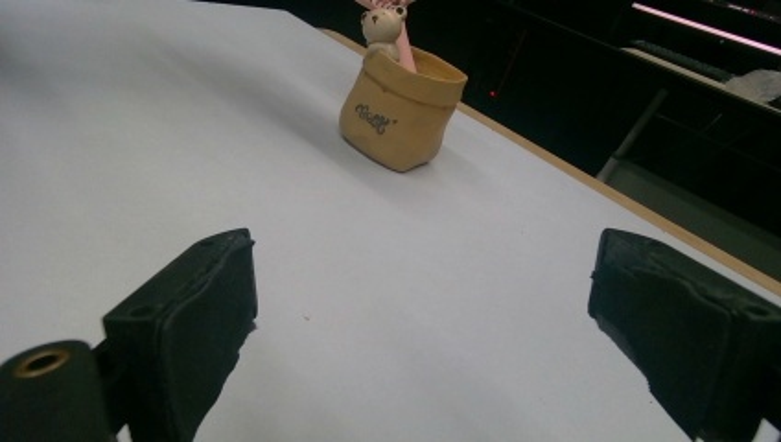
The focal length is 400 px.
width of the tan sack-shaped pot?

It's about 75 millimeters across.

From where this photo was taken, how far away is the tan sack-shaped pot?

That's 285 millimeters.

